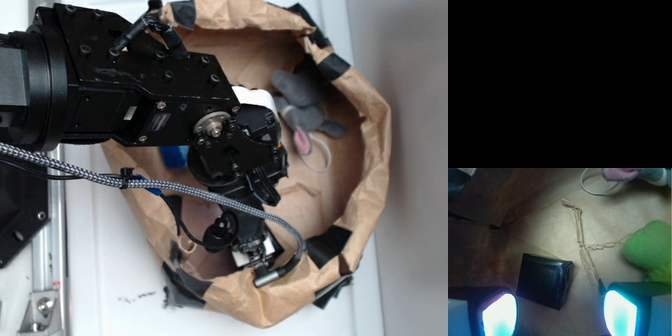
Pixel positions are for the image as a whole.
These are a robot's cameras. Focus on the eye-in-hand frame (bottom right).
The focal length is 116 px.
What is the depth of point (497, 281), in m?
0.128
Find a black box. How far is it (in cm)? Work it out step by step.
Position in the image: (544, 279)
Endpoints: (541, 304), (549, 258)
Apparent span = sqrt((549 - 541)**2 + (304 - 258)**2) = 47 px
True span ~ 4.1 cm
Distance from the camera = focal length * true span / apparent span = 116 * 4.1 / 47 = 10.1 cm
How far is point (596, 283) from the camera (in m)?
0.105
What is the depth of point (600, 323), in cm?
10.2
